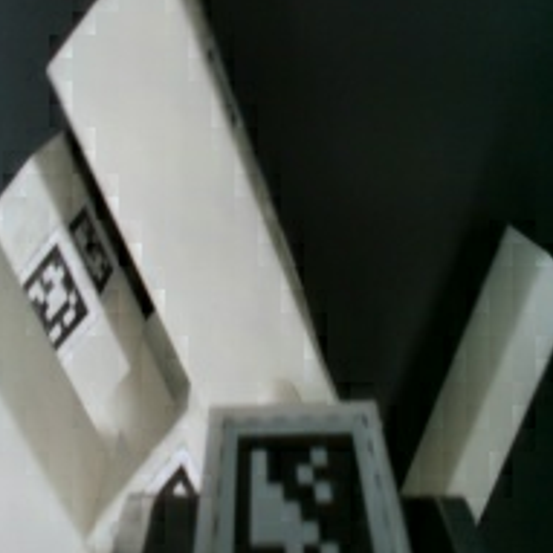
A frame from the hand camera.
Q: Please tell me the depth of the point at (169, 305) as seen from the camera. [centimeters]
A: 11.5 cm.
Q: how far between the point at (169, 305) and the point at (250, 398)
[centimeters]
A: 2.6 cm.
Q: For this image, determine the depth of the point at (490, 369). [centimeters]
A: 21.5 cm.
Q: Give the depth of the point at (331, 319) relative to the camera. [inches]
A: 9.0 in.
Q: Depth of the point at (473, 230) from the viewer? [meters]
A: 0.228 m.
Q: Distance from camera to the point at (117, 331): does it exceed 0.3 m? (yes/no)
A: No.
